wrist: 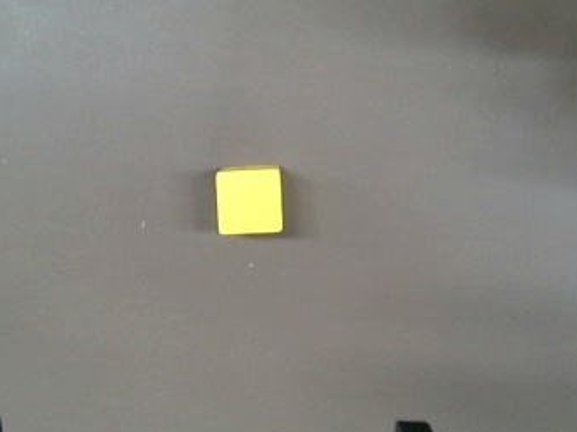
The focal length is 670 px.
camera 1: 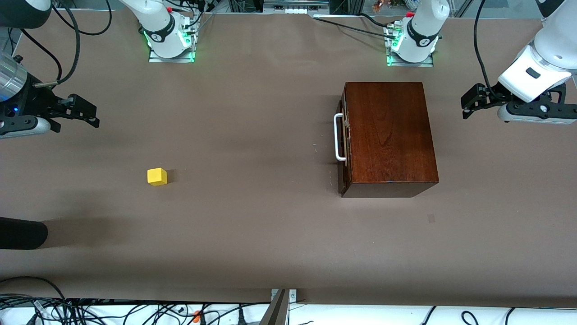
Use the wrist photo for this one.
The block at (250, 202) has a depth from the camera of 513 mm.
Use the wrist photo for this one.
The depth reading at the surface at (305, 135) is 554 mm.
